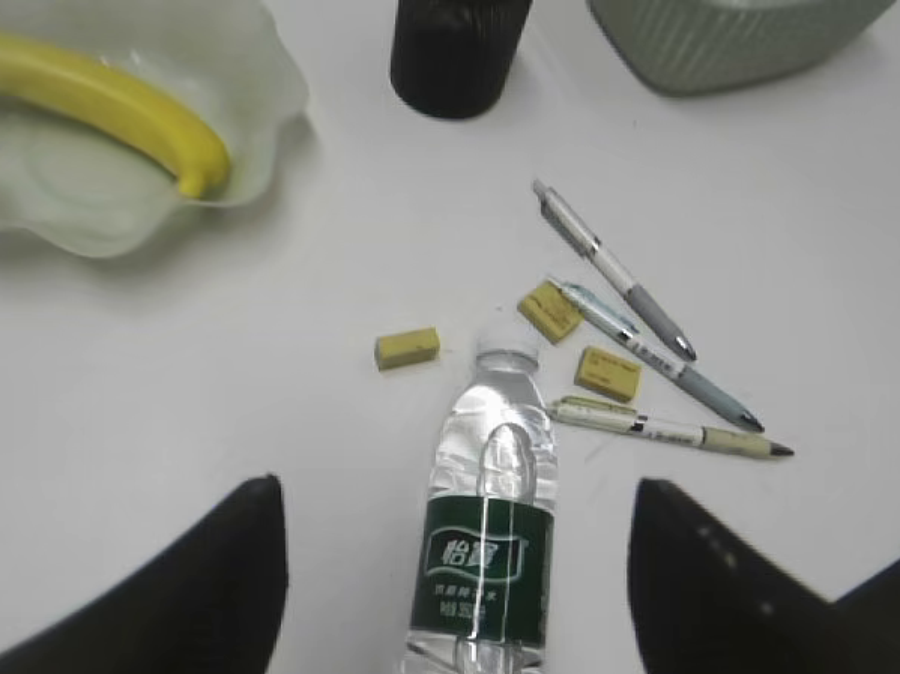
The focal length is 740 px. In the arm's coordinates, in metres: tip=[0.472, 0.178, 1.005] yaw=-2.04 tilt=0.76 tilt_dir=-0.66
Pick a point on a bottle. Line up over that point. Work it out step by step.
Bottle: at (486, 548)
Where the gripper would land: (353, 596)
Error right in the image ≈ 0.050 m
Error up in the image ≈ 0.018 m
Image right, in the arm's axes = (cos(yaw), sin(yaw)) = (cos(-2.04), sin(-2.04)) = (-0.452, -0.892)
Image up, in the arm's axes = (-sin(yaw), cos(yaw)) = (0.892, -0.452)
Move = error right × image right + error up × image up = 0.050 × (-0.452, -0.892) + 0.018 × (0.892, -0.452) = (-0.007, -0.053) m
New position = tip + move = (0.472, 0.178) + (-0.007, -0.053) = (0.465, 0.125) m
Distance to move = √((-0.007)² + (-0.053)²) = 0.053 m
Lined up before the move (within 0.02 m)? 0.053 ≥ 0.02, so no
